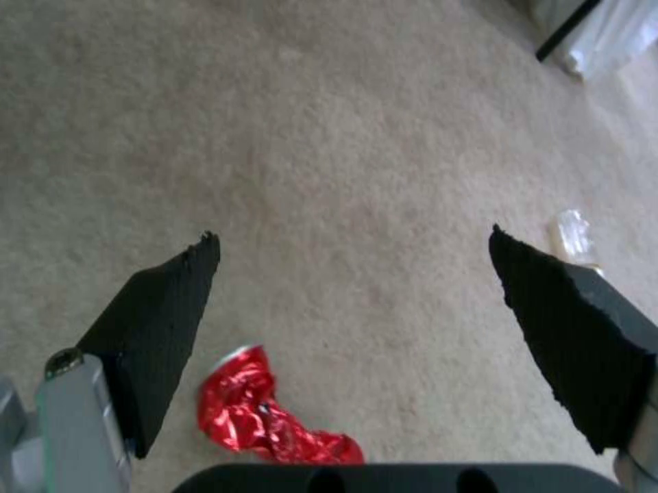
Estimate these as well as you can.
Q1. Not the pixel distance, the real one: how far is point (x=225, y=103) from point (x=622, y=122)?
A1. 1032 millimetres.

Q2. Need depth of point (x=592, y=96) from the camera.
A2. 829 millimetres.

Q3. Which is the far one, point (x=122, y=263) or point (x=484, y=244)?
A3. Point (x=484, y=244).

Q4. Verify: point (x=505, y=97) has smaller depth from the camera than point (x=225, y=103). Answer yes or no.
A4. No.

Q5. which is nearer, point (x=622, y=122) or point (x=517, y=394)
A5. Point (x=517, y=394).

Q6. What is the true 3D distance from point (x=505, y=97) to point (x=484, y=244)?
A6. 279 millimetres.

